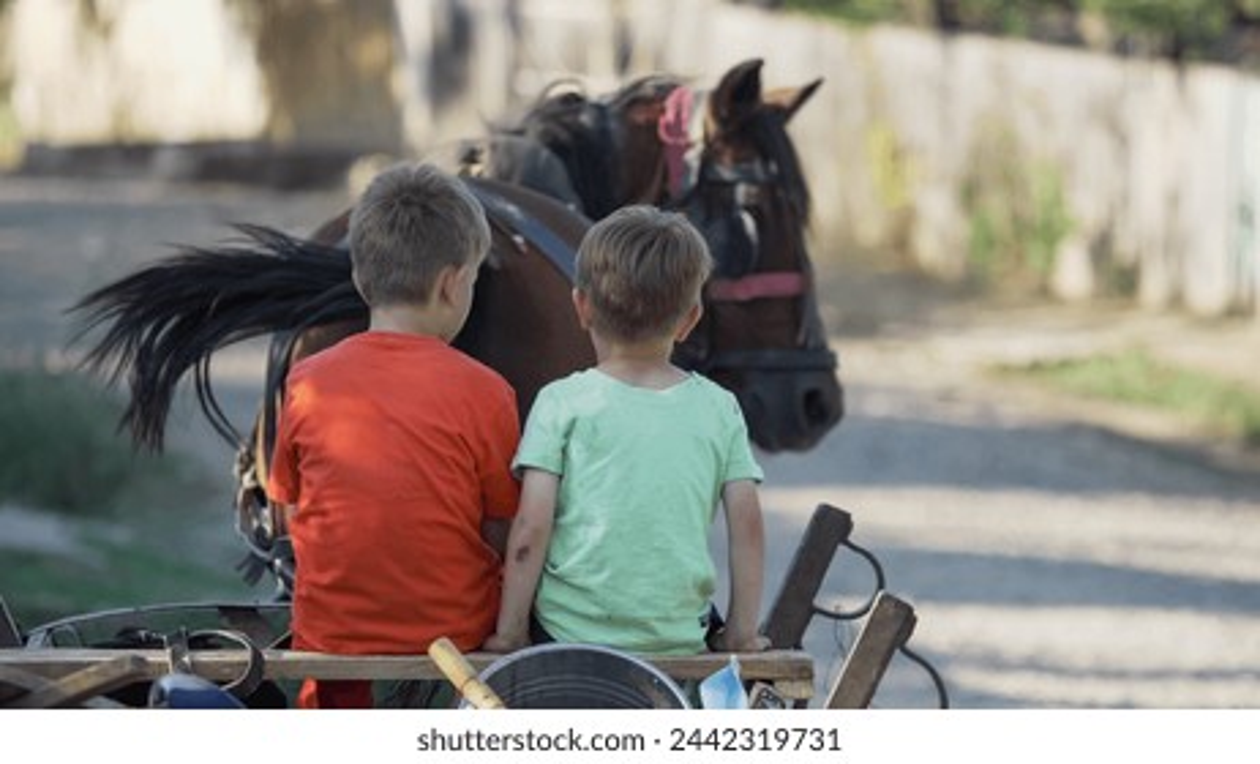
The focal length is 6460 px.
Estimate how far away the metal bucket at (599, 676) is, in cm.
914.8
